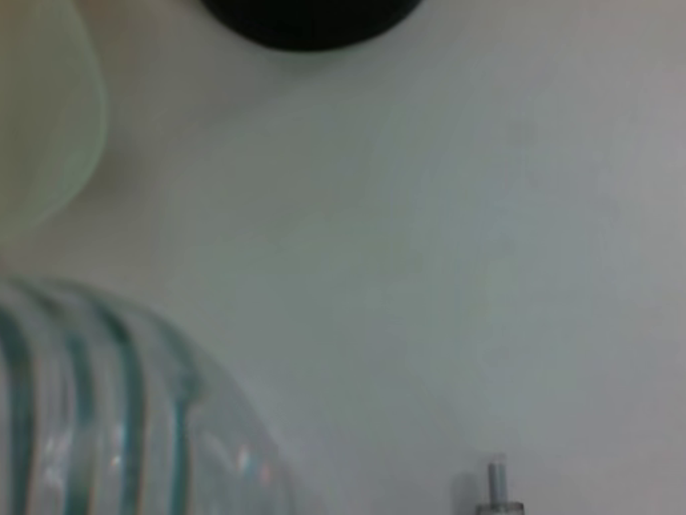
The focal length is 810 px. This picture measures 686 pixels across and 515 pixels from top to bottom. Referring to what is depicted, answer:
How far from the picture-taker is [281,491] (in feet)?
0.654

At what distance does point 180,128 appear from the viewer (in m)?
0.231

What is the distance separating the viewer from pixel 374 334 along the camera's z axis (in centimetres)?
21.3

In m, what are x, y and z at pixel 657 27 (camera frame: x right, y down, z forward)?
(0.092, -0.067, 0.243)

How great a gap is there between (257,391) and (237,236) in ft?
0.142

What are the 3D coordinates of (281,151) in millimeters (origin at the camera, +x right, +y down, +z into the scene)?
(-17, -30, 229)

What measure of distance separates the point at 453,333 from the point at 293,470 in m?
0.054

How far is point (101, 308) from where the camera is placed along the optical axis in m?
0.213

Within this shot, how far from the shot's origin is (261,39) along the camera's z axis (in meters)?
0.237

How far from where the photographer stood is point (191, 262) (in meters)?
0.218

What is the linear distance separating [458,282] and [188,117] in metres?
0.090

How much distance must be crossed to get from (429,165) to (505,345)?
5.4 cm

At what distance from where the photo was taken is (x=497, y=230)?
8.76 inches

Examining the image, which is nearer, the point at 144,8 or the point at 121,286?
the point at 121,286

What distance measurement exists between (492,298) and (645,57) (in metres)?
0.087

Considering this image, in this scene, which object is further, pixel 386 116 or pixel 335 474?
pixel 386 116

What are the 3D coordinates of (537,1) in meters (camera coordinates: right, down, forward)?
(0.058, -0.076, 0.245)

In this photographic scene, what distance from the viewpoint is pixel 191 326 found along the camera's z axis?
0.213 meters

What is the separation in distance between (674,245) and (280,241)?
0.105 meters

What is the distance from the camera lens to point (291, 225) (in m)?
0.222

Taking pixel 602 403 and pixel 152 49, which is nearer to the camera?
pixel 602 403
